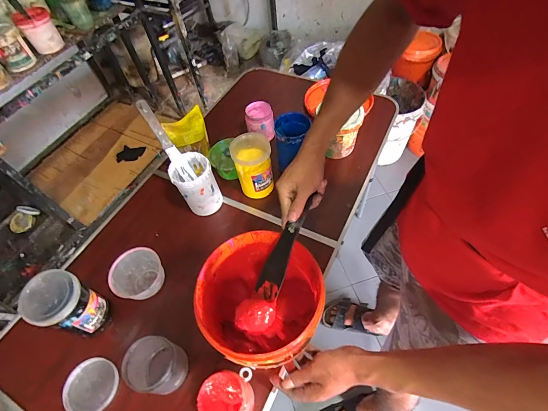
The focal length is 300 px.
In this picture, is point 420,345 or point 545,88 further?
point 420,345

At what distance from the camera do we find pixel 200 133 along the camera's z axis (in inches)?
31.42

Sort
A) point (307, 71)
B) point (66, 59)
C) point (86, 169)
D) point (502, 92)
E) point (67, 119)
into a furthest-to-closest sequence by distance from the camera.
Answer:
point (67, 119), point (86, 169), point (307, 71), point (66, 59), point (502, 92)

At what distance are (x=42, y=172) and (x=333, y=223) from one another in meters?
1.86

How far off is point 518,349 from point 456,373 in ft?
0.24

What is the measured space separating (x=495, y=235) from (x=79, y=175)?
203.3 centimetres

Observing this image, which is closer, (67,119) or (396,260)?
(396,260)

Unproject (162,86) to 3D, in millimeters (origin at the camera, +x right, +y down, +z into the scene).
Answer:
(-766, -817, 2055)

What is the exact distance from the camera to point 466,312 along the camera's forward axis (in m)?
0.46

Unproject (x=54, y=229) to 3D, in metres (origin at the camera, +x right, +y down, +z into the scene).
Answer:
(-1.136, 0.122, 1.551)

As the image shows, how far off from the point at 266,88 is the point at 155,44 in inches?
45.53

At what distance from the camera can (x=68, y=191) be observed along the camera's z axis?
1.74 m

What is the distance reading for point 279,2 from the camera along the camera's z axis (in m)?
1.94

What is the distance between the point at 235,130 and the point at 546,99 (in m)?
0.95

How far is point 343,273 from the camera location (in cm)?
141.1

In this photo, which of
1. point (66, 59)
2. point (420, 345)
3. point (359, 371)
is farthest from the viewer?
point (66, 59)

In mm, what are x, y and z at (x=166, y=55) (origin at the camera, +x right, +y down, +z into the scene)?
(-697, -976, 1949)

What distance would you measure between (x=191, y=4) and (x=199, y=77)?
0.68m

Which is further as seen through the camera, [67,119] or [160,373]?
[67,119]

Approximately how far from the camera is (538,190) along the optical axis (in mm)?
241

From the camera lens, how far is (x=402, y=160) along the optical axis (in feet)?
5.57

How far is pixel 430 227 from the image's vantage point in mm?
431

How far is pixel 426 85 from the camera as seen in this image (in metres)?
1.55
